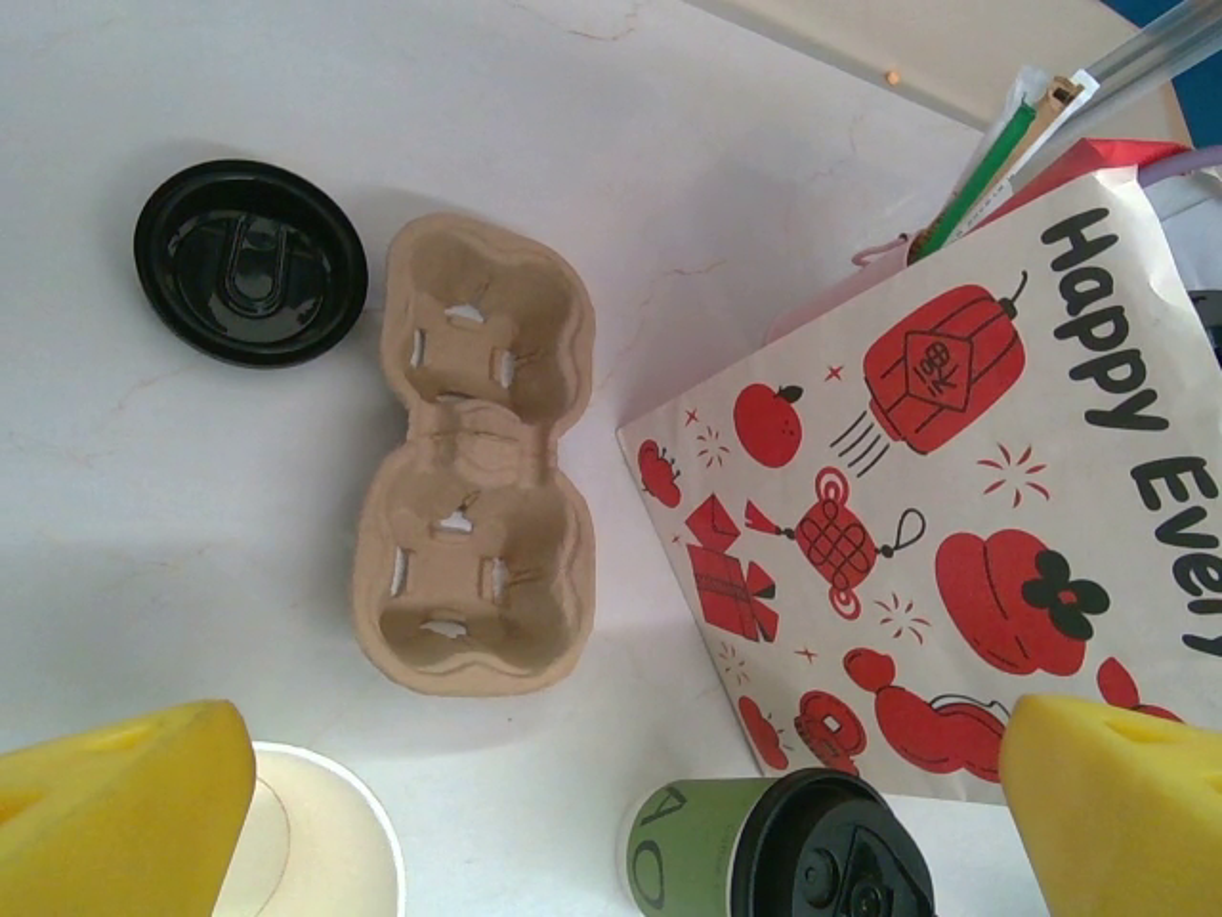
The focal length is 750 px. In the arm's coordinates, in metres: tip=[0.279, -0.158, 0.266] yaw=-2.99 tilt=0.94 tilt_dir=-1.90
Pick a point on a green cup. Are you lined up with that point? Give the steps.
Green cup: at (799, 845)
Where the gripper would land, going straight down: (282, 734)
Error right in the image: about 0.158 m
Error up in the image: about -0.038 m
Image right, in the arm's axes = (cos(yaw), sin(yaw)) = (cos(-2.99), sin(-2.99)) = (-0.989, -0.151)
Image up, in the arm's axes = (-sin(yaw), cos(yaw)) = (0.151, -0.989)
Move = error right * image right + error up * image up = 0.158 * (-0.989, -0.151) + (-0.038) * (0.151, -0.989) = (-0.162, 0.014) m
Target = tip + move = (0.279, -0.158) + (-0.162, 0.014) = (0.117, -0.144) m
Distance to move = sqrt((-0.162)^2 + 0.014^2) = 0.163 m
Lined up (within 0.02 m)? 0.163 >= 0.02, so no
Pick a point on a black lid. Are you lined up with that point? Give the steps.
Black lid: at (252, 268)
Where the gripper would land, going straight down: (282, 734)
Error right in the image: about -0.040 m
Error up in the image: about 0.192 m
Image right, in the arm's axes = (cos(yaw), sin(yaw)) = (cos(-2.99), sin(-2.99)) = (-0.989, -0.151)
Image up, in the arm's axes = (-sin(yaw), cos(yaw)) = (0.151, -0.989)
Move = error right * image right + error up * image up = -0.040 * (-0.989, -0.151) + 0.192 * (0.151, -0.989) = (0.069, -0.184) m
Target = tip + move = (0.279, -0.158) + (0.069, -0.184) = (0.348, -0.342) m
Distance to move = sqrt(0.069^2 + (-0.184)^2) = 0.197 m
Lined up (within 0.02 m)? 0.197 >= 0.02, so no
